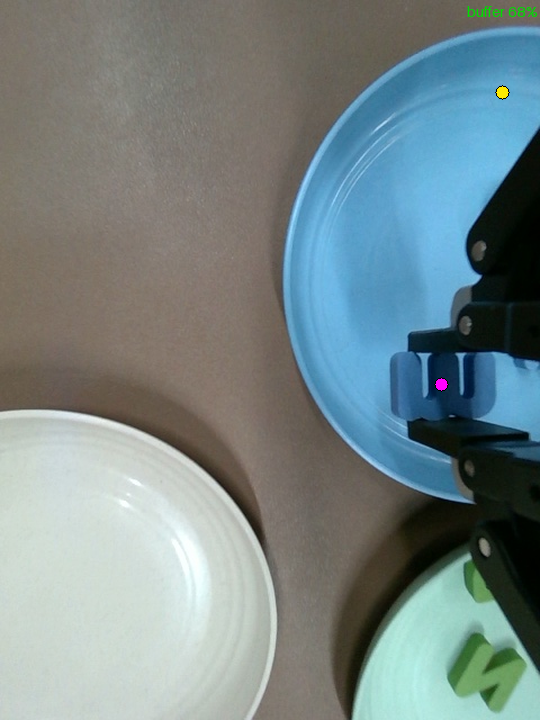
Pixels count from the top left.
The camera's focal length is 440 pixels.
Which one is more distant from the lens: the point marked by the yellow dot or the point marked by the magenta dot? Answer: point marked by the yellow dot
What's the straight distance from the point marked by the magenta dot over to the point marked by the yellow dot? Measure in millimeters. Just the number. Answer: 139
